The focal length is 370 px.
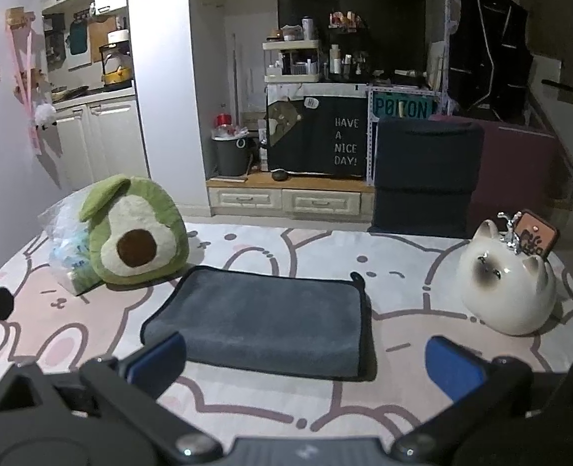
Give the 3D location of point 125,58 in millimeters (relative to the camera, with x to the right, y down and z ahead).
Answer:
(-1165, -1257, 2283)

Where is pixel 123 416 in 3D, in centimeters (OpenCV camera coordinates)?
(-3.3, 3.6, 6.3)

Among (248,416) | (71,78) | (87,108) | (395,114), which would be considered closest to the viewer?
(248,416)

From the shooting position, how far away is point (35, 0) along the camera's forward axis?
34.14 inches

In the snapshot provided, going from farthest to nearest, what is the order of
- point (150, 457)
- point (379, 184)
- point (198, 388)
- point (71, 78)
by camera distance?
point (71, 78) → point (379, 184) → point (198, 388) → point (150, 457)

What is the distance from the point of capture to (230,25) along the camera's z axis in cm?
225.6

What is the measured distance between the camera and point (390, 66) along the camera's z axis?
2154 millimetres

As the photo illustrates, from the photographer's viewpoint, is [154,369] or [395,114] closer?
[154,369]

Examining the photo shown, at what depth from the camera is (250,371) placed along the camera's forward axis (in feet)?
1.44

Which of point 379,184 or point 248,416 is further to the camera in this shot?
point 379,184

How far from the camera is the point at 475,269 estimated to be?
0.48 meters

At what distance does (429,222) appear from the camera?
4.326 ft

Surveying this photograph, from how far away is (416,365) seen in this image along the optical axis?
0.43 m

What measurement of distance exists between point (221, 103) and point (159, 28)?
702 mm

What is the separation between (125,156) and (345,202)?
5.105ft

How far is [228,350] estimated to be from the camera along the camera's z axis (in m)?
0.44

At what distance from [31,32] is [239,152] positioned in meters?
1.55

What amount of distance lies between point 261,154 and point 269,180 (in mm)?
208

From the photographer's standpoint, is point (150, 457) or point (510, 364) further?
point (510, 364)

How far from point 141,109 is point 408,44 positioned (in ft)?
5.77

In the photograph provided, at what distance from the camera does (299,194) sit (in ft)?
7.49

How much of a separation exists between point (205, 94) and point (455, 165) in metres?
1.63

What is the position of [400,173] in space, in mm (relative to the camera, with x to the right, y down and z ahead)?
(389, -208, 1231)
